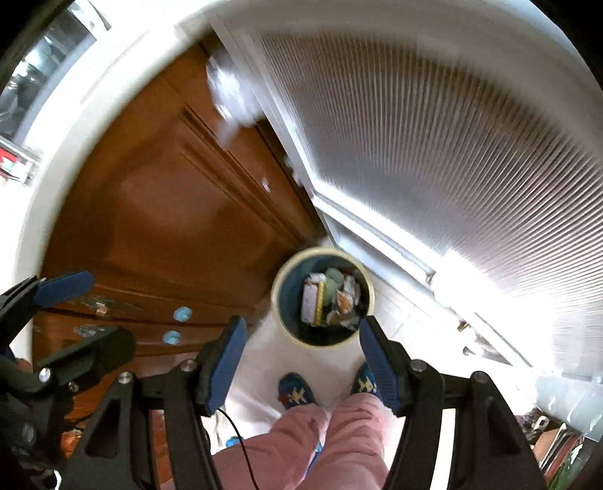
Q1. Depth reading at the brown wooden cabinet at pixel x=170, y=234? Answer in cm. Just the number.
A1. 27.5

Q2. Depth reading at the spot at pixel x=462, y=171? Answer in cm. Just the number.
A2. 13.2

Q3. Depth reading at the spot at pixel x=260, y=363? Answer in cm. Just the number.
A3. 74.0

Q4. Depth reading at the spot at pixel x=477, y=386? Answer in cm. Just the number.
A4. 5.7

